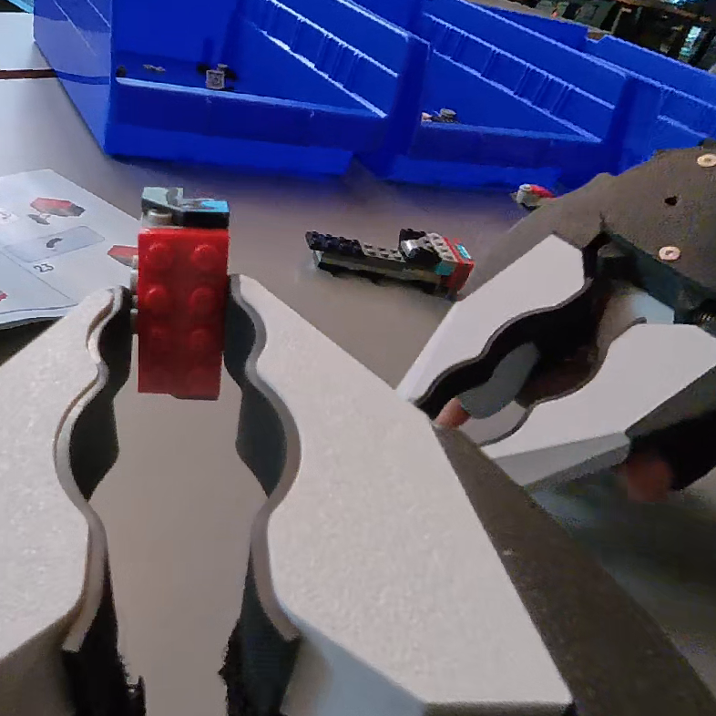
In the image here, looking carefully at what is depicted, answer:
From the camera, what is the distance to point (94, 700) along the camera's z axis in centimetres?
17.3

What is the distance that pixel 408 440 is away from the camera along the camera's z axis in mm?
97

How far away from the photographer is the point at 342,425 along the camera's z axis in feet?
0.320

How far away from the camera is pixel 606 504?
0.336 meters

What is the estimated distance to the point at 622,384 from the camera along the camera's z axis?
25.0 centimetres

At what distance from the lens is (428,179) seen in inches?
23.90

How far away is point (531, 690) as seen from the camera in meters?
0.070

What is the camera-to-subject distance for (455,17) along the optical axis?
79.0cm

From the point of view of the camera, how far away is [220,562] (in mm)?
227
